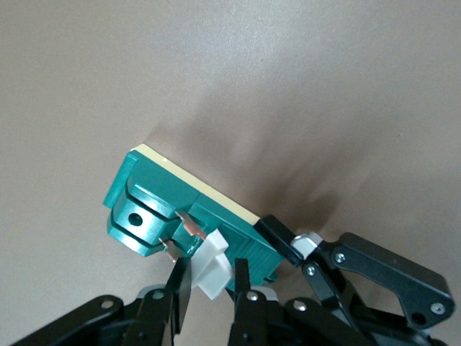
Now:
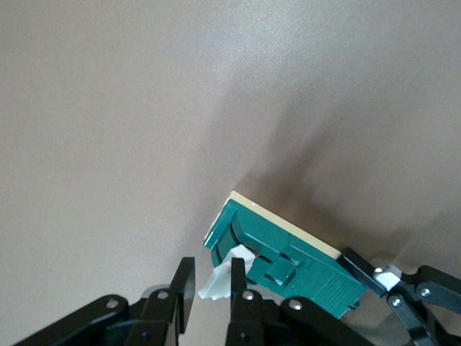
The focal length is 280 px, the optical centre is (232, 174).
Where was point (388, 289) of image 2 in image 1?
[305, 257]
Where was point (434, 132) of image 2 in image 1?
[362, 82]
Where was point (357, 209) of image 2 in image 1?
[280, 170]
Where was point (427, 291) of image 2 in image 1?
[341, 256]
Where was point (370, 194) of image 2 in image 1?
[294, 152]
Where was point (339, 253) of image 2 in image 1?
[257, 218]
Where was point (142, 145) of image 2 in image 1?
[38, 87]
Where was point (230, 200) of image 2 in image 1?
[134, 151]
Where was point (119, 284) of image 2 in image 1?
[19, 255]
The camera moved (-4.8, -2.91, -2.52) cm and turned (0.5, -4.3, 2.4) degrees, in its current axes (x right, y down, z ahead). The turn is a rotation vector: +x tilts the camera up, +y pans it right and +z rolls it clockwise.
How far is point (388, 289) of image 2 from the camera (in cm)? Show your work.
In image 1: (305, 257)
Lens distortion: small
With the camera's turn undone = (305, 257) rotated by (-0.5, 4.3, -2.4) degrees = (332, 258)
Disparity in x = 332 - 388 = -56 px
Pixels from centre = 332 - 232 = 100 px
Depth = (focal length · move right - pixels from centre · move ahead) / disparity = (280 · (-4.8) - 100 · (-2.52)) / (-56) = (-1344 - (-252)) / (-56) = -1092 / (-56) = 19.5 cm
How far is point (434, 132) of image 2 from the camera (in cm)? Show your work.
In image 1: (362, 82)
Lens distortion: small
With the camera's turn undone = (362, 82) rotated by (-0.5, 4.3, -2.4) degrees = (384, 75)
Disparity in y = 75 - 132 = -57 px
Pixels from centre = 75 - 174 = -99 px
Depth = (focal length · move down - pixels from centre · move ahead) / disparity = (280 · (-2.91) - (-99) · (-2.52)) / (-57) = (-814.8 - 249.48) / (-57) = -1064.28 / (-57) = 18.7 cm
